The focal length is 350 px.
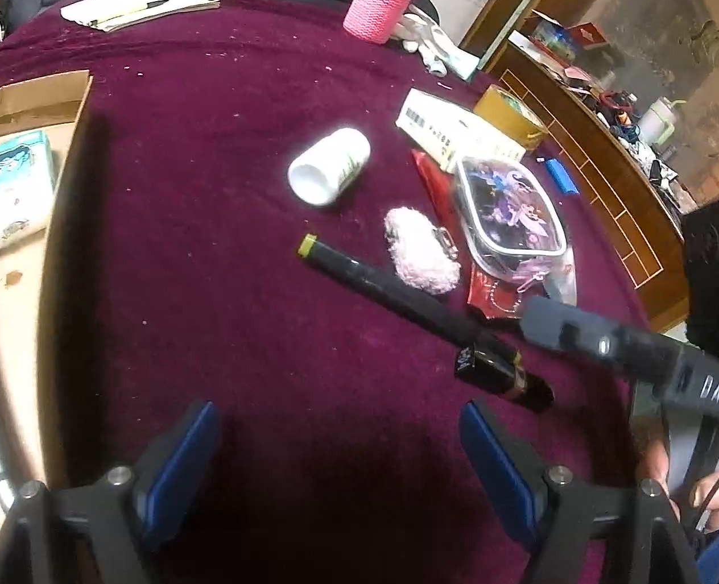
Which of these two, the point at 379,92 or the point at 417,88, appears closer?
the point at 379,92

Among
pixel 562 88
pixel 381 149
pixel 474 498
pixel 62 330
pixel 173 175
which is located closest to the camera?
pixel 62 330

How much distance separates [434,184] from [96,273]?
237 mm

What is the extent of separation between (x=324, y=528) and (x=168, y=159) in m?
0.220

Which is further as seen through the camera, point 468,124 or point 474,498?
point 468,124

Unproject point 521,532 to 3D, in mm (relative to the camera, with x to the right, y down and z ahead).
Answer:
(39, 56, 61)

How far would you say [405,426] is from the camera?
16.1cm

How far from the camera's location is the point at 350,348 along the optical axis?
0.171m

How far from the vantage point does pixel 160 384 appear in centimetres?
12.4

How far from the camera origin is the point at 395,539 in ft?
0.422

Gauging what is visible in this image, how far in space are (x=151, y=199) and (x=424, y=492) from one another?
210mm

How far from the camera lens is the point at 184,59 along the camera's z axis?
0.249 meters

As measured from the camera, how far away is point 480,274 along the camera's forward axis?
0.212 meters

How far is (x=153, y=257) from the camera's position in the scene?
150 millimetres

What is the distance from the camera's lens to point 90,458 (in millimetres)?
94

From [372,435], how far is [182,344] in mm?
95

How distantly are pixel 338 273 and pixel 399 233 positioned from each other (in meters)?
0.044

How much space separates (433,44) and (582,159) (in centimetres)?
72.1

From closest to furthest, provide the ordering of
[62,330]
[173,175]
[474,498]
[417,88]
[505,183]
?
[62,330] → [474,498] → [173,175] → [505,183] → [417,88]

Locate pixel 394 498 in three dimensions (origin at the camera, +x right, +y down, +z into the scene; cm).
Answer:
(1.7, 9.4, 13.9)

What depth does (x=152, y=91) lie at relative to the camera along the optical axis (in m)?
0.211

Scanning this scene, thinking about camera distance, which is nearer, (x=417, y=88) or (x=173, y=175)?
(x=173, y=175)

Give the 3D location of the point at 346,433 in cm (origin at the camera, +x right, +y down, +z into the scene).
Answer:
(-0.6, 6.3, 14.7)
